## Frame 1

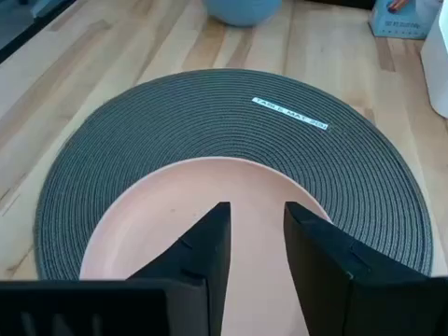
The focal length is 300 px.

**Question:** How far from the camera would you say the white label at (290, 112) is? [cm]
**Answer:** about 37.0 cm

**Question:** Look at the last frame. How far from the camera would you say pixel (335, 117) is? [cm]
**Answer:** about 36.8 cm

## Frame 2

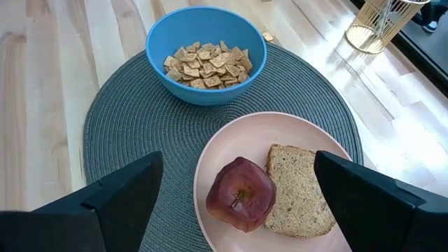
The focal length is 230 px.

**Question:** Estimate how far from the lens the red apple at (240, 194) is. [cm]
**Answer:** about 19.5 cm

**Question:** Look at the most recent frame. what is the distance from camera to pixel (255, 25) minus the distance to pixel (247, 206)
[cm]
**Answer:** about 23.4 cm

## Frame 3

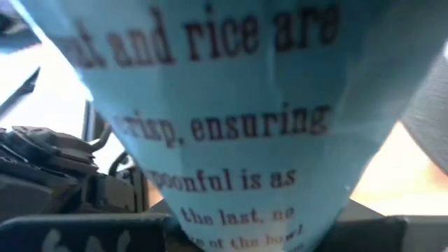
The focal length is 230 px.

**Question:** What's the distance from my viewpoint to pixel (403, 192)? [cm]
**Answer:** about 18.1 cm

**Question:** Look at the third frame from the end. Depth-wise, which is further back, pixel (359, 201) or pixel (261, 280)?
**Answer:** pixel (359, 201)

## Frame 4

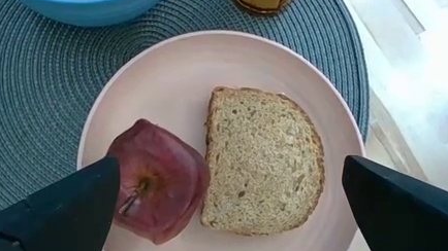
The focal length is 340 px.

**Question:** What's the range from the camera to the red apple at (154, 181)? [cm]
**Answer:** about 16.6 cm

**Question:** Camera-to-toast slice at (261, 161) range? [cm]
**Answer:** about 23.4 cm

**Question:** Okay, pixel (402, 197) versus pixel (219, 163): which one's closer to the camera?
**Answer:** pixel (402, 197)

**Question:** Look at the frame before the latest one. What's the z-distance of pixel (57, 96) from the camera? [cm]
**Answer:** about 35.1 cm

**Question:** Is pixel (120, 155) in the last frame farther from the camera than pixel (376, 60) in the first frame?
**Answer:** no

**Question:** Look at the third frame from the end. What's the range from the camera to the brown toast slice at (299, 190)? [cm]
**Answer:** about 25.6 cm

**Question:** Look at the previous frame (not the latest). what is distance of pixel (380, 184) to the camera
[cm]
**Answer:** about 18.8 cm

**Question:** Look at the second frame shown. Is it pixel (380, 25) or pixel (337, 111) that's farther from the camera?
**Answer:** pixel (380, 25)

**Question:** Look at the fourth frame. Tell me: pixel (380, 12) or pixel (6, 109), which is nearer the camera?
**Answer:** pixel (6, 109)

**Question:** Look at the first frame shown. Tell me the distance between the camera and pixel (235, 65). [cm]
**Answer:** about 43.2 cm

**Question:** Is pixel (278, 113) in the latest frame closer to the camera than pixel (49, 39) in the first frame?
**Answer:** yes

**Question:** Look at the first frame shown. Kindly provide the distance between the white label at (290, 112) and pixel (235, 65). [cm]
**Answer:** about 11.9 cm

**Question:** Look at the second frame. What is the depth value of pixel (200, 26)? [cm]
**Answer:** about 33.7 cm

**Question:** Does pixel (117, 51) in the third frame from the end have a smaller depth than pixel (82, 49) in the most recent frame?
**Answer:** no

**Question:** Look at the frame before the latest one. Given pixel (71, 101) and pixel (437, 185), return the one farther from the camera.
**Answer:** pixel (71, 101)

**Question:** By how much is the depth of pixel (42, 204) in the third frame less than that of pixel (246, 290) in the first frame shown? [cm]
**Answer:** 11.4 cm

